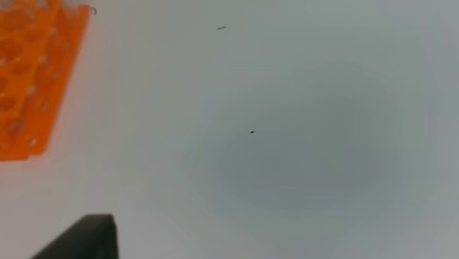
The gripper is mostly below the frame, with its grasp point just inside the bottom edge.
Q: how far are the fingertips from the rack @ (5, 78)?
A: Around 396 millimetres to the rack @ (5, 78).
